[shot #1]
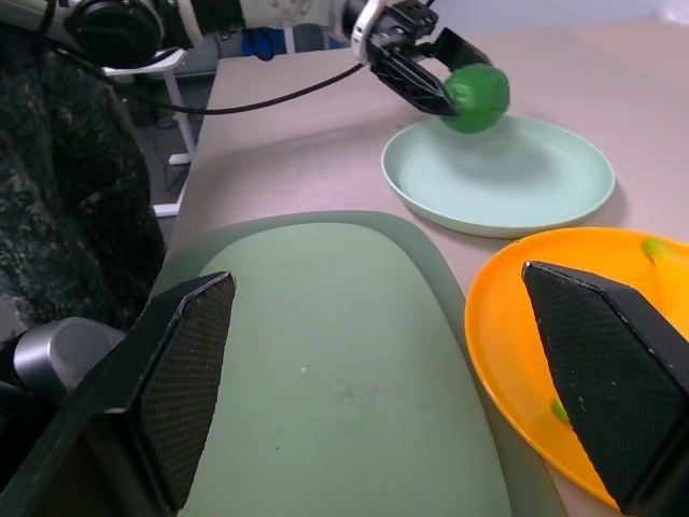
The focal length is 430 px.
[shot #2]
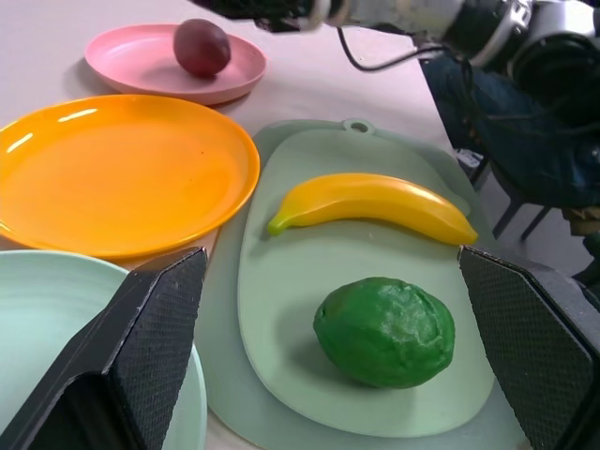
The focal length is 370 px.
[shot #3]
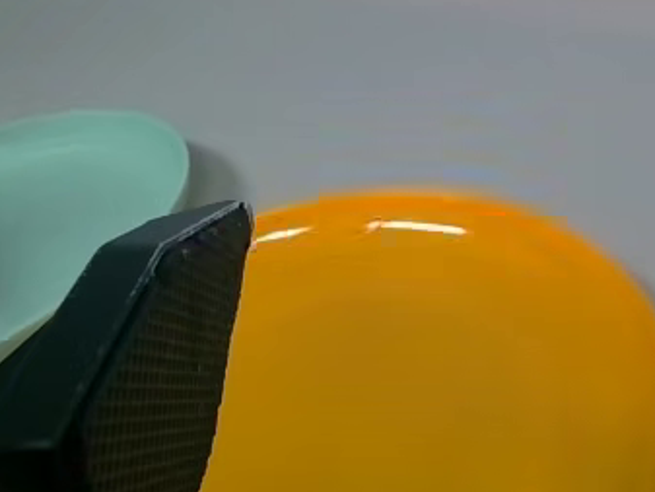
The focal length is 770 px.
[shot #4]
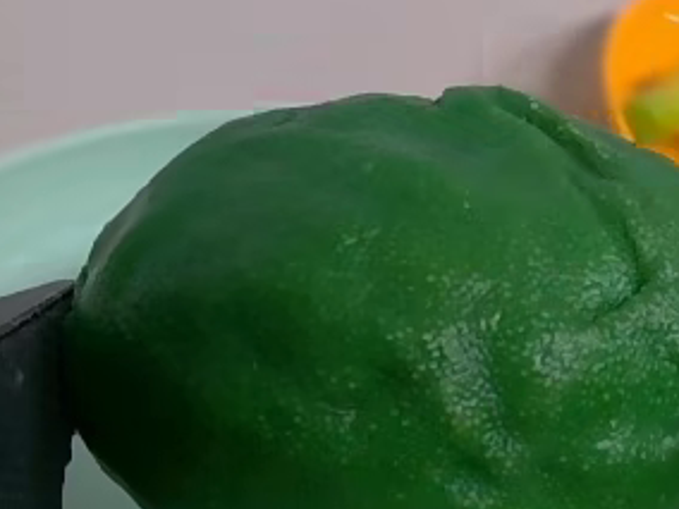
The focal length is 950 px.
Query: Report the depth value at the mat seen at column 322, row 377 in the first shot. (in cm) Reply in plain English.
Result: By my estimate, the mat seen at column 322, row 377 in the first shot is 24.0 cm from the camera.
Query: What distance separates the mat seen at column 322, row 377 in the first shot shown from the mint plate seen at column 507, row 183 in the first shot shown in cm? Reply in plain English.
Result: The direct distance between the mat seen at column 322, row 377 in the first shot shown and the mint plate seen at column 507, row 183 in the first shot shown works out to 24.4 cm.
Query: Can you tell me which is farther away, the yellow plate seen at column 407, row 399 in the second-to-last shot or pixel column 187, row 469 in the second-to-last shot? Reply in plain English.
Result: Ranking the yellow plate seen at column 407, row 399 in the second-to-last shot and pixel column 187, row 469 in the second-to-last shot by depth, the farther comes out as the yellow plate seen at column 407, row 399 in the second-to-last shot.
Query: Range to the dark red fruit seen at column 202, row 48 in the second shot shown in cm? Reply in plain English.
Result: The range from the camera to the dark red fruit seen at column 202, row 48 in the second shot shown is 39.2 cm.
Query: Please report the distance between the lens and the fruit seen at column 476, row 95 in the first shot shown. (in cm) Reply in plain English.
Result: From the lens, the fruit seen at column 476, row 95 in the first shot shown is about 33.8 cm away.
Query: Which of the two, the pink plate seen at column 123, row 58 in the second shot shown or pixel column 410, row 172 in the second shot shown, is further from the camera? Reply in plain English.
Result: Looking at the pink plate seen at column 123, row 58 in the second shot shown and pixel column 410, row 172 in the second shot shown, the one further back is the pink plate seen at column 123, row 58 in the second shot shown.
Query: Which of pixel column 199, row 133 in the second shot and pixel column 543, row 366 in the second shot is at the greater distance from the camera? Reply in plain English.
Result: Of the two, pixel column 199, row 133 in the second shot and pixel column 543, row 366 in the second shot, the farther is pixel column 199, row 133 in the second shot.
